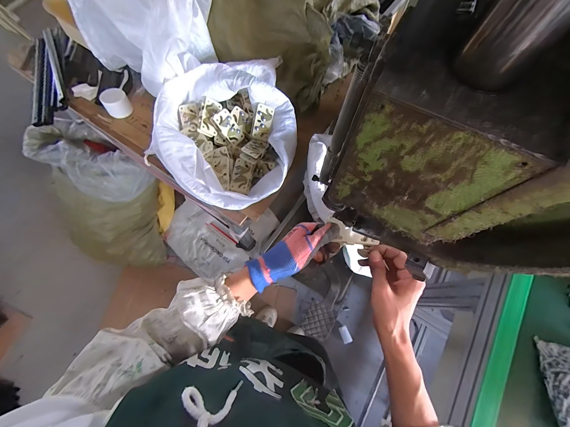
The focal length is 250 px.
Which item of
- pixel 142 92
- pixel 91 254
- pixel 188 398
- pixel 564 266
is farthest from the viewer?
pixel 91 254

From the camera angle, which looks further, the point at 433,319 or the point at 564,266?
the point at 433,319

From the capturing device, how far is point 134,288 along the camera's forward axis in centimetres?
149.1

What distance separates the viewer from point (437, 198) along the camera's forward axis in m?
0.151

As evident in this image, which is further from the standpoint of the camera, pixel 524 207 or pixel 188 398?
pixel 188 398

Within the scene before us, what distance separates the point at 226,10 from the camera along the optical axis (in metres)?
0.617

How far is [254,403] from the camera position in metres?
0.243

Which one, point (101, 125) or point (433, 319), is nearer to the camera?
point (101, 125)

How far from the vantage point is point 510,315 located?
0.557 m

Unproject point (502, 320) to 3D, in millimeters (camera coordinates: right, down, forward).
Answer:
(492, 242, 557)

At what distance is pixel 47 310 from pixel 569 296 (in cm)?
233.9

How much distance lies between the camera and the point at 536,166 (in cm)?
10.4

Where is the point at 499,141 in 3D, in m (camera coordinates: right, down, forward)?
(0.090, -0.030, 0.103)

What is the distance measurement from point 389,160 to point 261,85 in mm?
489

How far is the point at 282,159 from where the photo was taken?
1.701 ft

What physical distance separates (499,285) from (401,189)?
67.0 cm

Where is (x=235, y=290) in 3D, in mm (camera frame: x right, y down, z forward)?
(-68, 106, 338)

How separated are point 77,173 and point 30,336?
118.4 cm

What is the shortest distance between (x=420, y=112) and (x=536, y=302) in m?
0.771

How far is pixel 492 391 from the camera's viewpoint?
507 mm

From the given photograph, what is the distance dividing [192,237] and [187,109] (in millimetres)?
1030

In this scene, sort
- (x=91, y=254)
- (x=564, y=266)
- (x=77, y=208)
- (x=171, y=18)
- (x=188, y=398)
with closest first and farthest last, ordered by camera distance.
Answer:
(x=564, y=266)
(x=188, y=398)
(x=171, y=18)
(x=77, y=208)
(x=91, y=254)

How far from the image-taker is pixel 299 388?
316 mm
